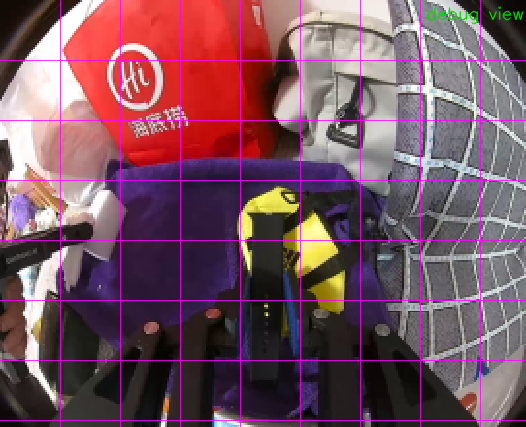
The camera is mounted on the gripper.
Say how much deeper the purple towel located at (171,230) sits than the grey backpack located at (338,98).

6.3cm

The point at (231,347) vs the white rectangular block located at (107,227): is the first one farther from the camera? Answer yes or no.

No

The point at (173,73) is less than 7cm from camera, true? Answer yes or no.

No

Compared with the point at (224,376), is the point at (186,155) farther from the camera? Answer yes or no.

Yes

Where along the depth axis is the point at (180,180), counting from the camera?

22.9cm

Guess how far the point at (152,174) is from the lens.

23.3cm

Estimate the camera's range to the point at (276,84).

20.4cm

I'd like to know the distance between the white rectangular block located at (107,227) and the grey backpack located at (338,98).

29.1cm

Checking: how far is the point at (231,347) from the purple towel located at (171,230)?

17.5cm

